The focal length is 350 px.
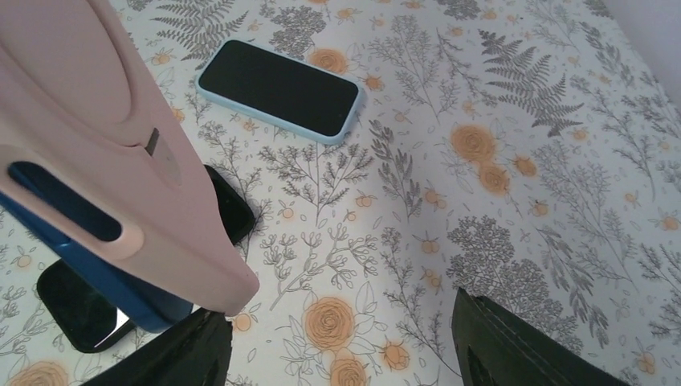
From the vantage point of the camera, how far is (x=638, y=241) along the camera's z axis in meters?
0.319

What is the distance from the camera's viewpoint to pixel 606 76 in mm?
399

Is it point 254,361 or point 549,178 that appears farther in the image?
point 549,178

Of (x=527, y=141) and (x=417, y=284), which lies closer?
(x=417, y=284)

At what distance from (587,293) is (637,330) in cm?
4.6

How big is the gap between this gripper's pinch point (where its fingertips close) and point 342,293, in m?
0.186

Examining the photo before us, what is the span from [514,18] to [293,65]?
0.288 m

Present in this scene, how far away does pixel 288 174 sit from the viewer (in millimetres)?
312

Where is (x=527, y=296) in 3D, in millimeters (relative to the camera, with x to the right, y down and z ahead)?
(157, 85, 290)

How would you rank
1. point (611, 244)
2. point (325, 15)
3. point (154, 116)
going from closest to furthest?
point (154, 116) < point (611, 244) < point (325, 15)

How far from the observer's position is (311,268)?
0.922 feet

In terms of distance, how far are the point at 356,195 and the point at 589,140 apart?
0.855 feet

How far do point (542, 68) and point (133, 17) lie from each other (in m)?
0.457

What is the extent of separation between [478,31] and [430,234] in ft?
0.873

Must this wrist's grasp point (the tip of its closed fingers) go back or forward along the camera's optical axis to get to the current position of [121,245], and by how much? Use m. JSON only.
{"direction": "back", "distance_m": 0.027}

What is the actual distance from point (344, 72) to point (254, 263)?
0.216m

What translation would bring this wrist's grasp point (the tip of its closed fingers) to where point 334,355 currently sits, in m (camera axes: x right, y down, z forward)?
(-0.008, 0.085, 0.163)

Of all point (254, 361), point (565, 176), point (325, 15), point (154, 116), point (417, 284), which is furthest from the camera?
point (325, 15)

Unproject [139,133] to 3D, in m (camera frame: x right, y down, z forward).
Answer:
(-0.054, -0.017, 0.091)

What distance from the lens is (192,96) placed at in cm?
33.3

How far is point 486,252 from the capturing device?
301 millimetres

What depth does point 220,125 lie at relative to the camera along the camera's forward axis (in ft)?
1.064

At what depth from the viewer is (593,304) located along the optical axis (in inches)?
11.51

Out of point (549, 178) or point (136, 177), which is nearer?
point (136, 177)

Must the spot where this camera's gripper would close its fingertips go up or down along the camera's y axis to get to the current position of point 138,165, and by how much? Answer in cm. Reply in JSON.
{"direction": "up", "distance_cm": 4.1}

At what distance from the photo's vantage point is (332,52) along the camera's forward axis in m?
0.372

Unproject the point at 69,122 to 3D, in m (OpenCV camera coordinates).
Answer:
(-0.051, -0.014, 0.064)
